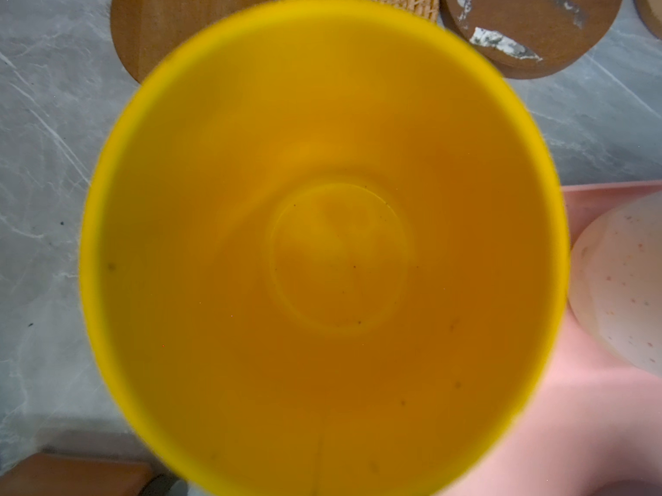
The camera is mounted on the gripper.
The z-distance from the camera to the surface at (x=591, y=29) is 17 cm.
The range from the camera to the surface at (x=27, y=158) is 21 cm.
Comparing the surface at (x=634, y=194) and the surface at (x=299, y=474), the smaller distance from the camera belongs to the surface at (x=299, y=474).
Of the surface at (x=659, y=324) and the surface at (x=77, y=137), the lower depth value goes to the surface at (x=659, y=324).
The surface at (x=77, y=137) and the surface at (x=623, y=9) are 37 cm apart.
